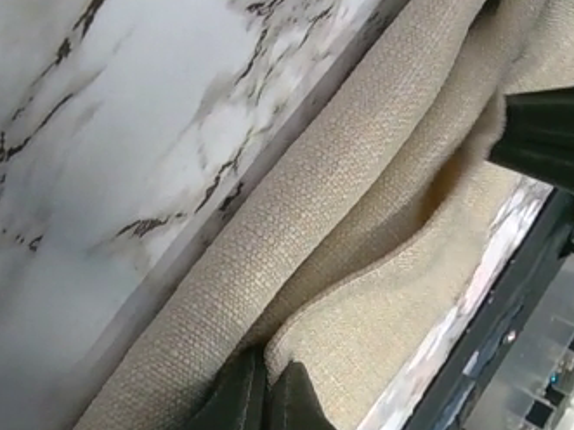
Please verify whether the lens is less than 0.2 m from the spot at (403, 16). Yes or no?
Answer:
Yes
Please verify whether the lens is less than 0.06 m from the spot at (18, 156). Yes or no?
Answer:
No
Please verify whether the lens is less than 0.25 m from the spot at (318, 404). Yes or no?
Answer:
Yes
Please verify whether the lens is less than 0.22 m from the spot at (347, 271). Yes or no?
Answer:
Yes
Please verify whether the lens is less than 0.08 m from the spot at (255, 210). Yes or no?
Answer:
No
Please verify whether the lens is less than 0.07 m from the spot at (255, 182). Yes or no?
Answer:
No
